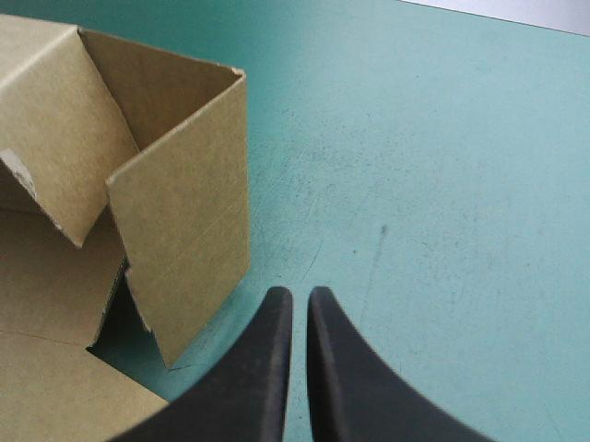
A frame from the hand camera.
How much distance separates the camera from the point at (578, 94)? 0.542 metres
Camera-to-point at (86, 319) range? 0.370 metres
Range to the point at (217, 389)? 0.073 metres
